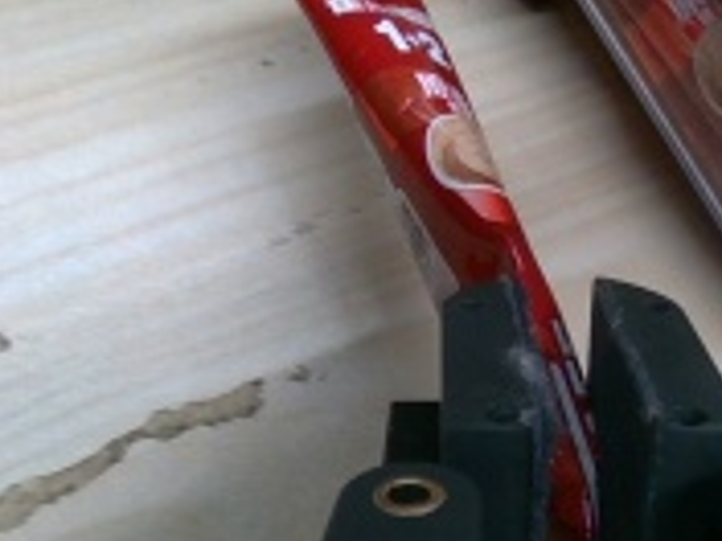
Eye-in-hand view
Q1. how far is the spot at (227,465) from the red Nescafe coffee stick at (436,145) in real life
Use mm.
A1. 56 mm.

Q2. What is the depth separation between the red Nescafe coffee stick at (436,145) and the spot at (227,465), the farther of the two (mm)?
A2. 23 mm.

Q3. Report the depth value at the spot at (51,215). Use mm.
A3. 146 mm.

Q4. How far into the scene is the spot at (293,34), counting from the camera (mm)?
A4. 166 mm.

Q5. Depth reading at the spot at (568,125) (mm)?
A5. 163 mm.

